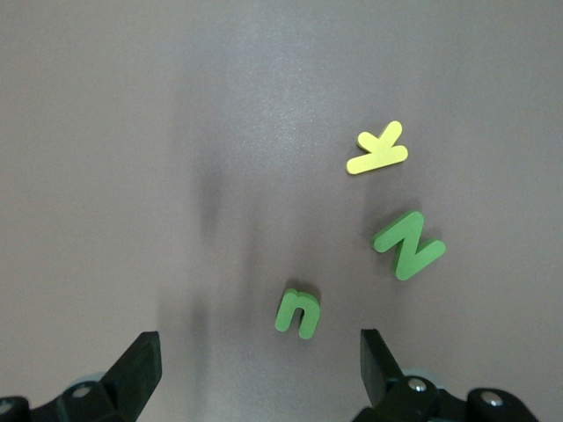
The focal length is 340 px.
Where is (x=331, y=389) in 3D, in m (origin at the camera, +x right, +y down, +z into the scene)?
(0.029, 0.108, 0.206)

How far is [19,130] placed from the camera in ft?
0.651

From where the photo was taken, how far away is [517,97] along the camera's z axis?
0.184 m

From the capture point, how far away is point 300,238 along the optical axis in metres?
0.198

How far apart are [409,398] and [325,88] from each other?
153mm

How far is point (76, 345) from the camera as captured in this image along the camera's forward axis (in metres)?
0.211

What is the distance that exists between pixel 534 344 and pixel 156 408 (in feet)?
0.764

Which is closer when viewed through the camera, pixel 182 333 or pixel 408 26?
pixel 408 26

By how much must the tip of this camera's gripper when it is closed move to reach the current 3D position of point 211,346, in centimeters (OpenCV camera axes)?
(-3.3, 2.2, 4.3)

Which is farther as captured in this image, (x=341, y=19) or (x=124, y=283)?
(x=124, y=283)

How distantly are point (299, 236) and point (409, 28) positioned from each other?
5.08 inches

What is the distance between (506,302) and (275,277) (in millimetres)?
135

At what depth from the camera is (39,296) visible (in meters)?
0.209

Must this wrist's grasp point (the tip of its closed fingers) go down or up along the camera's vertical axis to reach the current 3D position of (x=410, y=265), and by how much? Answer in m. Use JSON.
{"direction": "up", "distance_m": 0.030}

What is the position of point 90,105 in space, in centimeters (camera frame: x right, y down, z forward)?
(-11.2, -6.2, 19.5)

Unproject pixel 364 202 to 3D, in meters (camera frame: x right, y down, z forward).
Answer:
(0.046, -0.006, 0.194)

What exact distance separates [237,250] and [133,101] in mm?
104

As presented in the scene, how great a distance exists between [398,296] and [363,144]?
0.297ft

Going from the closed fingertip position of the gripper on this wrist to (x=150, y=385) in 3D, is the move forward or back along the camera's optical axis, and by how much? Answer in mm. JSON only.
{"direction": "back", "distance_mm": 26}

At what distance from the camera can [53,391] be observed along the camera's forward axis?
215mm

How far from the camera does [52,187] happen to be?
20.1cm

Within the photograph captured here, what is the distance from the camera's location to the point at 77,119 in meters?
0.196

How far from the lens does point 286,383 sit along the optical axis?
20.7 cm

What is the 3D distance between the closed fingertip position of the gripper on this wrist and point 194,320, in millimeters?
60
